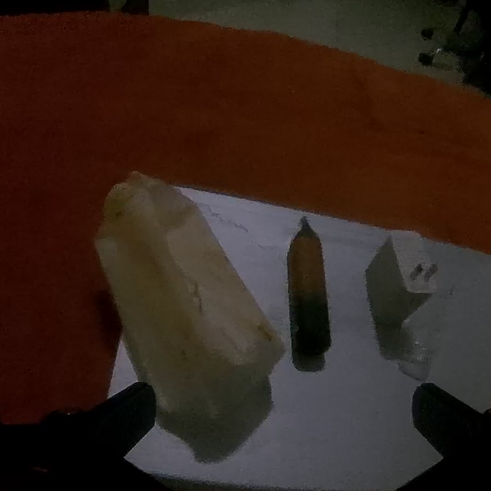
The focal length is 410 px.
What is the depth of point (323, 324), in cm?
28.5
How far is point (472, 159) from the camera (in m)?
0.497
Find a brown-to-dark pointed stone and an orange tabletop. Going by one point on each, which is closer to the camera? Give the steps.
Brown-to-dark pointed stone: at (307, 290), depth ≈ 29.1 cm
Orange tabletop: at (18, 160), depth ≈ 37.3 cm
Compare the depths: 29.1 < 37.3
Answer: brown-to-dark pointed stone
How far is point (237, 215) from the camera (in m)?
0.342
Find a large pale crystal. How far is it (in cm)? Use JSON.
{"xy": [180, 296], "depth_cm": 21.9}
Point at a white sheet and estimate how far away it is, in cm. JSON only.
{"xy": [461, 350], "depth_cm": 32.0}
